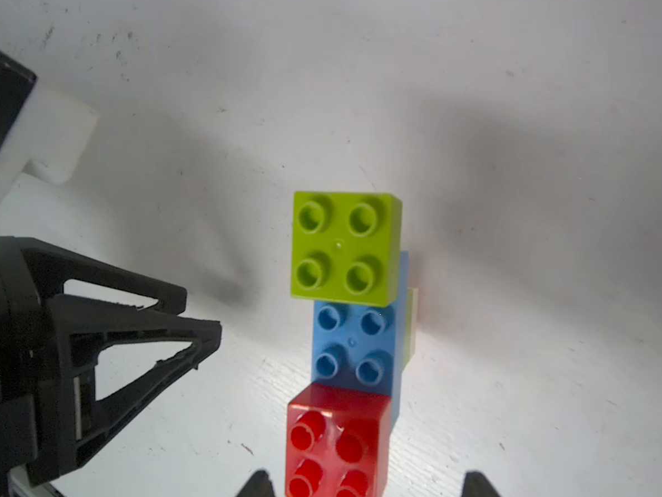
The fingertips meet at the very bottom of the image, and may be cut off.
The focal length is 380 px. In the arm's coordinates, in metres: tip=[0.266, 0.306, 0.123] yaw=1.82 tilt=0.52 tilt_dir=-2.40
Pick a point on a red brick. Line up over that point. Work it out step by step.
Red brick: pixel (336, 448)
Where the gripper would land: (371, 467)
Offset right in the image ≈ -0.011 m
Offset up in the image ≈ 0.005 m
Image right, in the arm's axes = (cos(yaw), sin(yaw)) = (cos(1.82), sin(1.82)) = (-0.247, 0.969)
Image up, in the arm's axes = (-sin(yaw), cos(yaw)) = (-0.969, -0.247)
Move = offset right * image right + offset up * image up = -0.011 * (-0.247, 0.969) + 0.005 * (-0.969, -0.247) = (-0.002, -0.012) m
Goal = tip + move = (0.266, 0.306) + (-0.002, -0.012) = (0.264, 0.294) m
Length of the move = sqrt((-0.002)^2 + (-0.012)^2) = 0.012 m
Lined up already (within 0.02 m)? 0.012 < 0.02, so yes
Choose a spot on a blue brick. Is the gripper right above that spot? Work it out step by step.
Blue brick: pixel (357, 347)
Where the gripper would land: (371, 467)
Offset right in the image ≈ -0.009 m
Offset up in the image ≈ 0.030 m
Image right, in the arm's axes = (cos(yaw), sin(yaw)) = (cos(1.82), sin(1.82)) = (-0.247, 0.969)
Image up, in the arm's axes = (-sin(yaw), cos(yaw)) = (-0.969, -0.247)
Move = offset right * image right + offset up * image up = -0.009 * (-0.247, 0.969) + 0.030 * (-0.969, -0.247) = (-0.027, -0.016) m
Goal = tip + move = (0.266, 0.306) + (-0.027, -0.016) = (0.239, 0.290) m
Length of the move = sqrt((-0.027)^2 + (-0.016)^2) = 0.031 m
Lined up (within 0.02 m)? 0.031 >= 0.02, so no
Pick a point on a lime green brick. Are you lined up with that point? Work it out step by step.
Lime green brick: pixel (348, 246)
Where the gripper would land: (371, 467)
Offset right in the image ≈ -0.007 m
Offset up in the image ≈ 0.061 m
Image right, in the arm's axes = (cos(yaw), sin(yaw)) = (cos(1.82), sin(1.82)) = (-0.247, 0.969)
Image up, in the arm's axes = (-sin(yaw), cos(yaw)) = (-0.969, -0.247)
Move = offset right * image right + offset up * image up = -0.007 * (-0.247, 0.969) + 0.061 * (-0.969, -0.247) = (-0.057, -0.022) m
Goal = tip + move = (0.266, 0.306) + (-0.057, -0.022) = (0.209, 0.284) m
Length of the move = sqrt((-0.057)^2 + (-0.022)^2) = 0.061 m
Lined up (within 0.02 m)? 0.061 >= 0.02, so no
